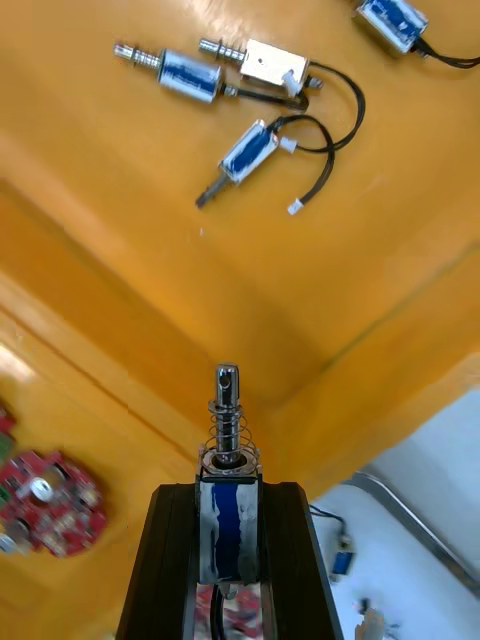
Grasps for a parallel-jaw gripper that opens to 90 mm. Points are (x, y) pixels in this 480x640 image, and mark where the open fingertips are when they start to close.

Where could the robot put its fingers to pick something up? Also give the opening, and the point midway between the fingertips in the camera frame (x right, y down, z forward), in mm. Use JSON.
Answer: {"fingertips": [[157, 110], [178, 29]], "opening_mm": 37, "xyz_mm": [-31, -118, 192]}

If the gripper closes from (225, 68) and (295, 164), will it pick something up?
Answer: No

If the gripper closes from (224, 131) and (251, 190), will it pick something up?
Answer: Yes

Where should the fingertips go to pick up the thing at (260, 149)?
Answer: [[218, 124], [257, 197]]

